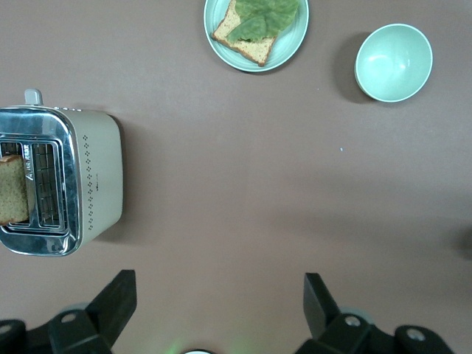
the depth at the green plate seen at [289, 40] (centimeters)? 55.5 cm.
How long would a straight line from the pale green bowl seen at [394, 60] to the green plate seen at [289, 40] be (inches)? 8.1 in.
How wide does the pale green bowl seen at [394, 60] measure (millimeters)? 135 mm.
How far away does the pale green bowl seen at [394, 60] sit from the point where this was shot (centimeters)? 54.8 cm.
